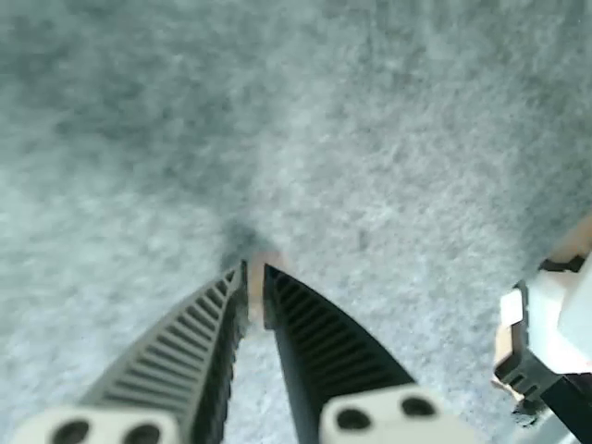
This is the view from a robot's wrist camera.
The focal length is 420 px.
The distance between the camera and the spot at column 324, row 163 comes out to 15.4 centimeters.
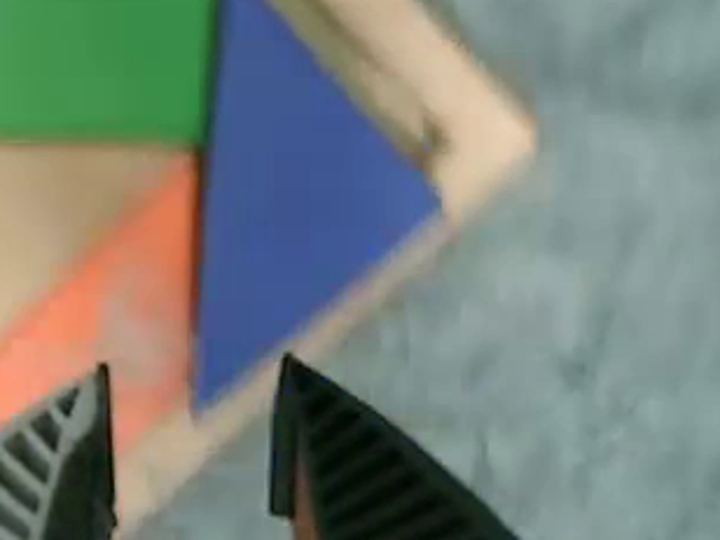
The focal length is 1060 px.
The distance between the camera and the spot at column 218, row 160 comes out to 15.6 centimeters.
